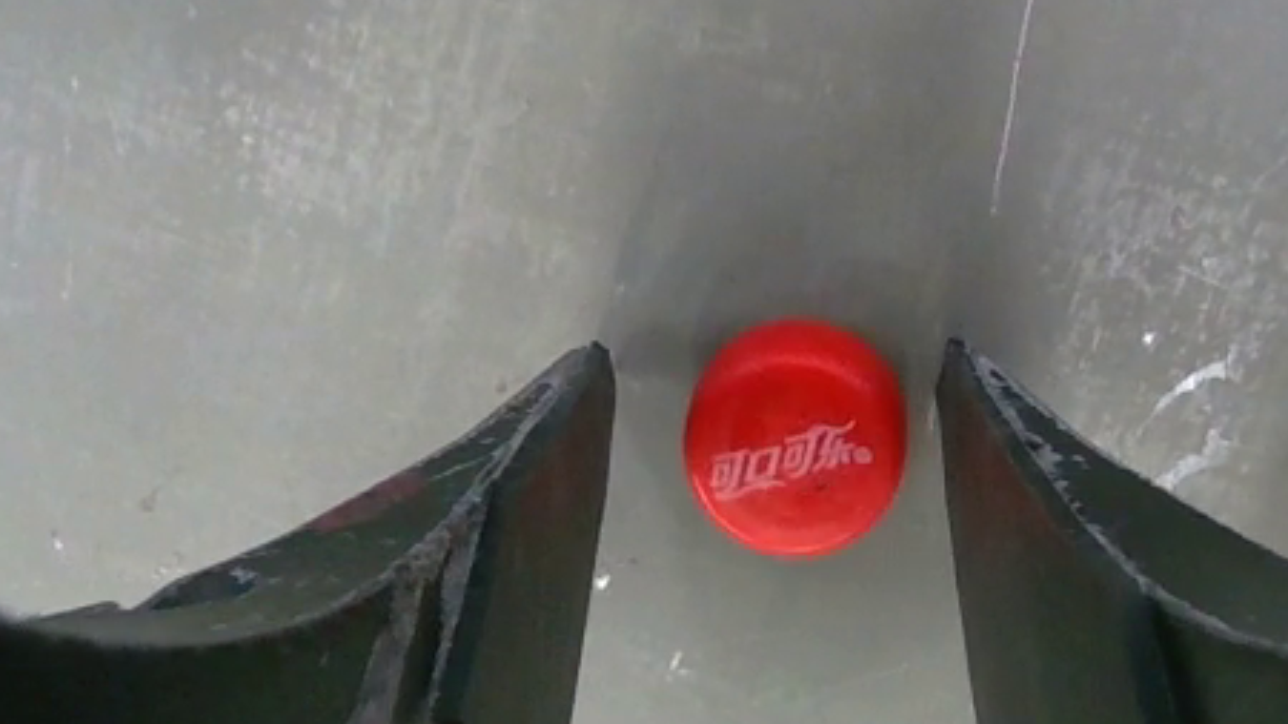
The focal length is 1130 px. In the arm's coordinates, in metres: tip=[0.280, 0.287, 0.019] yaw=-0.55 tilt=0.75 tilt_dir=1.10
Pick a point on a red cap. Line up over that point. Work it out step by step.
Red cap: pixel (797, 427)
Going straight down, the gripper lands at: (778, 373)
Offset right in the picture: about 0.003 m
Offset up in the picture: about -0.005 m
Picture right, in the arm's axes = (cos(yaw), sin(yaw)) = (cos(-0.55), sin(-0.55)) = (0.853, -0.523)
Picture up, in the arm's axes = (-sin(yaw), cos(yaw)) = (0.523, 0.853)
Move = offset right * picture right + offset up * picture up = 0.003 * (0.853, -0.523) + (-0.005) * (0.523, 0.853) = (0.000, -0.006) m
Target = tip + move = (0.280, 0.287) + (0.000, -0.006) = (0.280, 0.281) m
Length of the move = sqrt(0.000^2 + (-0.006)^2) = 0.006 m
Lined up before moving (within 0.02 m)? 0.006 < 0.02, so yes
